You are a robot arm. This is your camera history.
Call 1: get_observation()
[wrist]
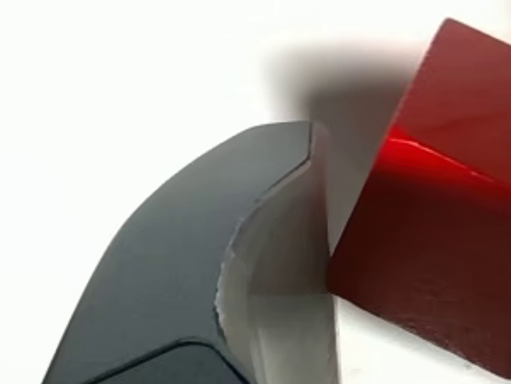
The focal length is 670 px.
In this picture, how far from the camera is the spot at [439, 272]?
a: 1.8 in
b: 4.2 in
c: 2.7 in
b: 4.2 in
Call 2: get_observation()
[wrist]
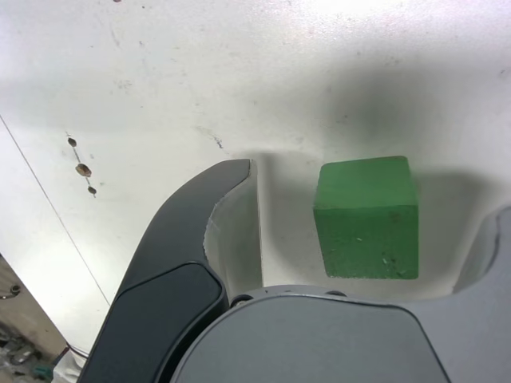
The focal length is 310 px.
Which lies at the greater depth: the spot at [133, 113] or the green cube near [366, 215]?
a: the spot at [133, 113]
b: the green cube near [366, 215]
a: the spot at [133, 113]
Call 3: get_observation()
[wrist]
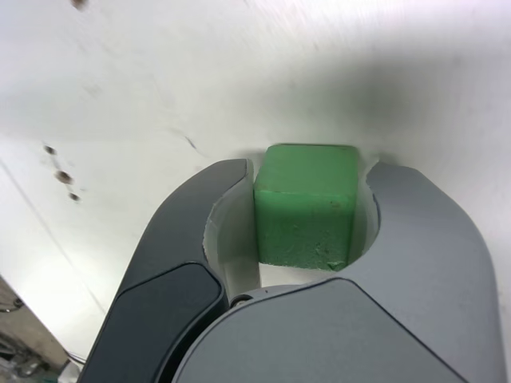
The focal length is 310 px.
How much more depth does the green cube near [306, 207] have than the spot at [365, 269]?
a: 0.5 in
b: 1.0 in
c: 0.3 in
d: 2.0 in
d: 2.0 in
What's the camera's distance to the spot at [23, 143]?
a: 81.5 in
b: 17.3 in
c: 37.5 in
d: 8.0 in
d: 8.0 in
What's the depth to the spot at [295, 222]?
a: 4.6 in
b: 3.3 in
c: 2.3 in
a: 4.6 in
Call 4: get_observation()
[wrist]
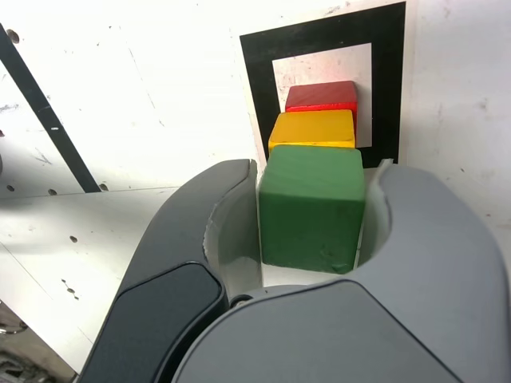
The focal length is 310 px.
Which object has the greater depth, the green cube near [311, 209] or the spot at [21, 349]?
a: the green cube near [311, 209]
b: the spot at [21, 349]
b: the spot at [21, 349]
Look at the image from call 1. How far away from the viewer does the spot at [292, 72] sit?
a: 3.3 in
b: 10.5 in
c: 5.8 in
c: 5.8 in
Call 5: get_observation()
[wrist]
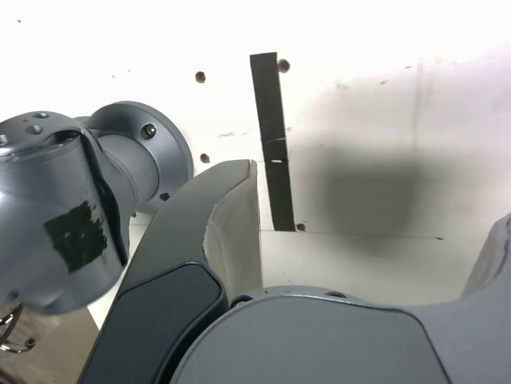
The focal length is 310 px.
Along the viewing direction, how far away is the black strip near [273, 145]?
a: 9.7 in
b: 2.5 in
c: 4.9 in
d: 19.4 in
a: 9.7 in
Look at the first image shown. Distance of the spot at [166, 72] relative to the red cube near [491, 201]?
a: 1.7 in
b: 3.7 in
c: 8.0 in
b: 3.7 in
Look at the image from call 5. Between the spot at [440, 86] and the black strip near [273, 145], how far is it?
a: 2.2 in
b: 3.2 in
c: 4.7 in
c: 4.7 in
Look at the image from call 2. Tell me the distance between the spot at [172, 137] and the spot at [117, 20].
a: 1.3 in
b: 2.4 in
b: 2.4 in
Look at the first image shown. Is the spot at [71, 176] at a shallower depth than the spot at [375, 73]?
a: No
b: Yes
a: No
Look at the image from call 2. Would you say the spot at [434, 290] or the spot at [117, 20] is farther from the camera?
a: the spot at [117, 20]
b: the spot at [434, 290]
b: the spot at [434, 290]
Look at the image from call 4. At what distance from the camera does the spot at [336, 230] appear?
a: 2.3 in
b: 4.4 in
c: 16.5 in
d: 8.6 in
b: 4.4 in
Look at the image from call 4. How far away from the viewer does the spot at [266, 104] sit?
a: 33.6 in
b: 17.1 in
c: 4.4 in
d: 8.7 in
d: 8.7 in
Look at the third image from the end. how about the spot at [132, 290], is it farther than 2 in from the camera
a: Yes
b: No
a: Yes
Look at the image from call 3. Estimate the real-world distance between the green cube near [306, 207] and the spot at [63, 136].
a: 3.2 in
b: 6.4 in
b: 6.4 in
